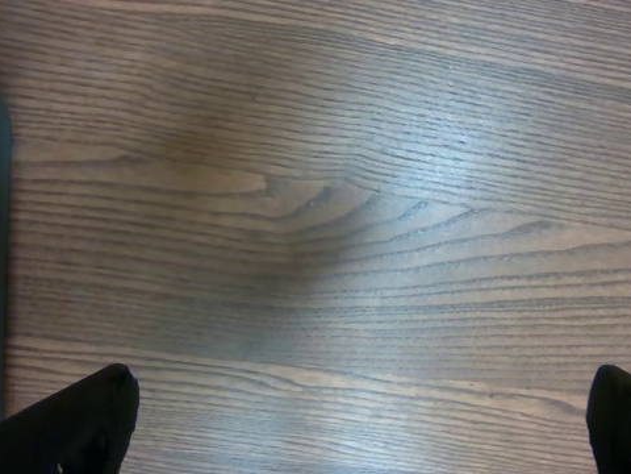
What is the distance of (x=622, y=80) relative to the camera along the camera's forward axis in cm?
25.1

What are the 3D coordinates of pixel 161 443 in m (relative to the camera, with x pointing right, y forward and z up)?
(-0.104, 0.298, -0.139)

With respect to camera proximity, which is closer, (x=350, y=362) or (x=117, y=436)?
(x=117, y=436)

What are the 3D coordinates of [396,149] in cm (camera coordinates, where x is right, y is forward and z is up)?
(5.0, 26.2, 5.4)

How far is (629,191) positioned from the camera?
0.863 feet

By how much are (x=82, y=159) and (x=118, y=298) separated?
0.284 feet

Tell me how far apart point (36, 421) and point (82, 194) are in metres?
0.225

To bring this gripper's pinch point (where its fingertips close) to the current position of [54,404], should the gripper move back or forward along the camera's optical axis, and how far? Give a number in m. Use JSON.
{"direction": "back", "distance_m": 0.017}

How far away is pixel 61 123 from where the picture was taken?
26.3 cm

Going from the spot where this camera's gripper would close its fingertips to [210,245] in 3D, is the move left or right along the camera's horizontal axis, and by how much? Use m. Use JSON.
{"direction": "left", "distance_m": 0.073}

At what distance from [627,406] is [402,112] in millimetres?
215

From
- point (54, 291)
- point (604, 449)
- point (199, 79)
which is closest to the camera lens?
point (604, 449)

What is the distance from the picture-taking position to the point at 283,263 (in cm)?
27.5

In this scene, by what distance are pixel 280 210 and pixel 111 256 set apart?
0.356 ft

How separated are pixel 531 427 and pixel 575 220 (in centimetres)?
15.1

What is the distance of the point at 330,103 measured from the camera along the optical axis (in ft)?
0.846

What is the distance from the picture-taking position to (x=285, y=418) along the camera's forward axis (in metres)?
0.294

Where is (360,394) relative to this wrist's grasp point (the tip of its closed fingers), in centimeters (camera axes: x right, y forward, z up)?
(2.3, 19.5, -7.3)

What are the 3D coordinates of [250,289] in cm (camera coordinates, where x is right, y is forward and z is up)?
(-4.1, 27.8, -3.3)

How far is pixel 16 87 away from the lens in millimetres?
260

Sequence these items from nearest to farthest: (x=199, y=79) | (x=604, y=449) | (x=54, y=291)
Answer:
(x=604, y=449)
(x=199, y=79)
(x=54, y=291)

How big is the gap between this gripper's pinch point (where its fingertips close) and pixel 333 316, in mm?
187

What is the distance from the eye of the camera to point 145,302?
0.281 metres

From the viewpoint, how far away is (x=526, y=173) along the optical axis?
26.2 centimetres

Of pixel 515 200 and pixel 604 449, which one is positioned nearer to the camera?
pixel 604 449

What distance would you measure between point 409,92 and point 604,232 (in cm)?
16.1
